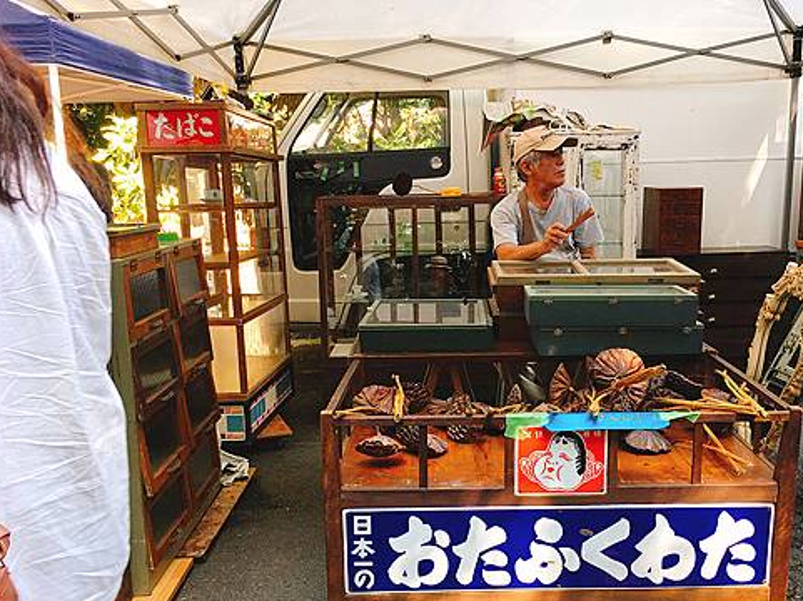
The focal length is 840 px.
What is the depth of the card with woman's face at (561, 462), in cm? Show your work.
Opposite edges: (514, 462), (608, 462)
Actual span ≈ 28.8 cm
Apparent span = 608 - 514 = 94 px
Distance from the camera = focal length × actual span / apparent span = 840 × 28.8 / 94 = 257.4 cm
